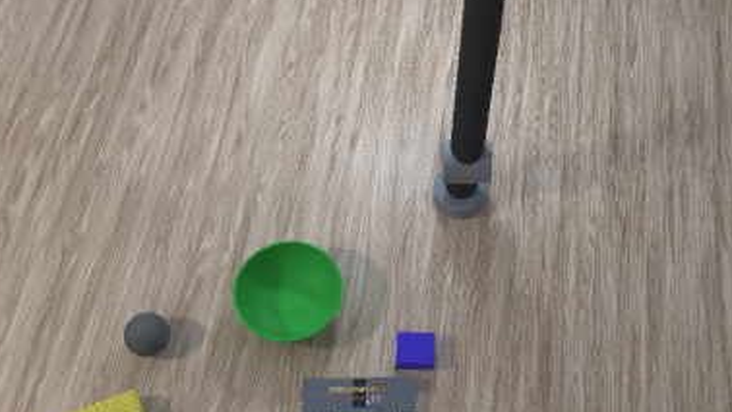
### From the viewpoint of this shot, is the surface at (335, 271) under 1.9 m away?
Yep

### Estimate the camera's range to the surface at (475, 103). (in m) Answer in a sentence.
It's 1.16 m away.

### What distance separates the surface at (676, 283) from the camera, in m? Tell me briefly.
Approximately 1.31 m.

### Report the point-to-point distance between the surface at (372, 405) and the surface at (47, 84). (in m) Tell me briefly.
Looks like 0.70 m.

